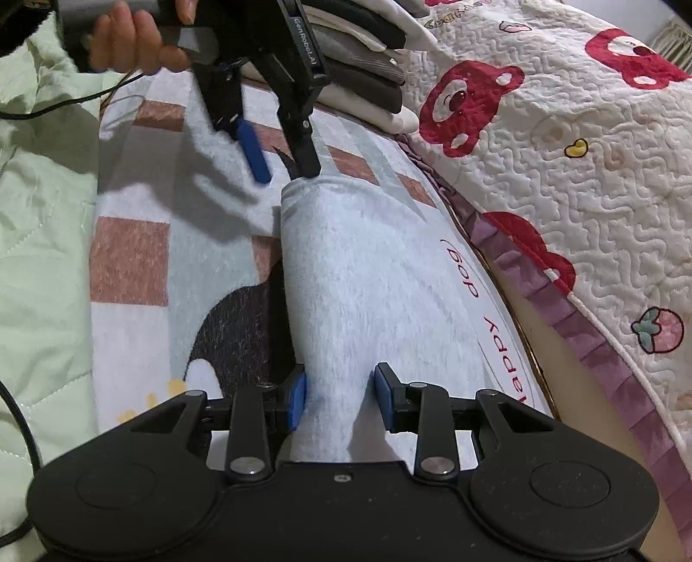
In camera coordinates, the purple frill at pixel (538, 283) has a depth of 41 cm.
Checking point (334, 104) against point (113, 314), the farther from the camera turns out to be point (334, 104).
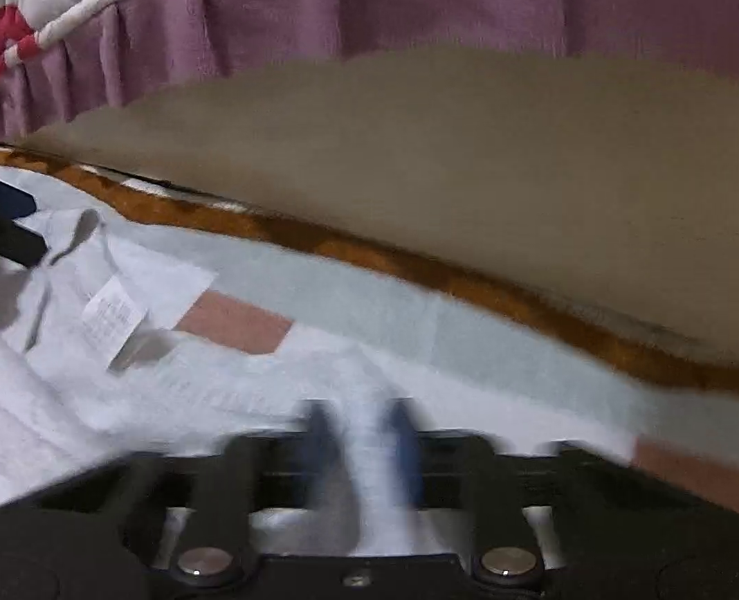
In camera coordinates, the blanket at pixel (335, 301) has a depth of 21 cm.
